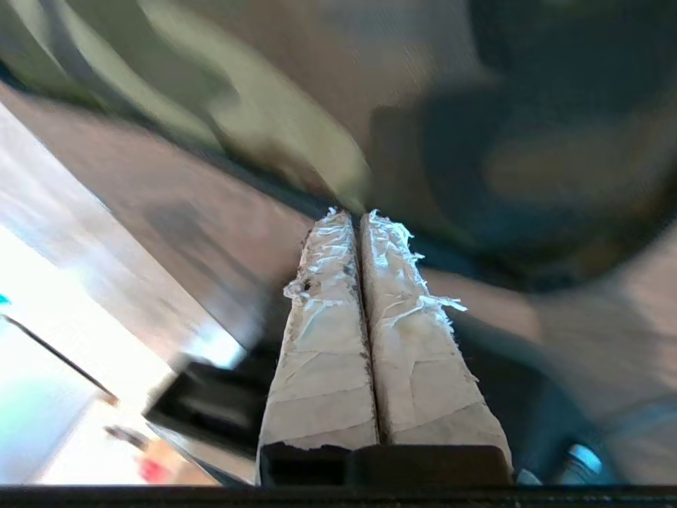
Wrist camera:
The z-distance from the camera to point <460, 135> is 34.6 centimeters.
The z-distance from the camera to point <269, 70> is 38.4 centimeters.
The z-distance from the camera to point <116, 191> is 65.4 centimeters.
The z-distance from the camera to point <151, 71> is 44.1 centimeters.
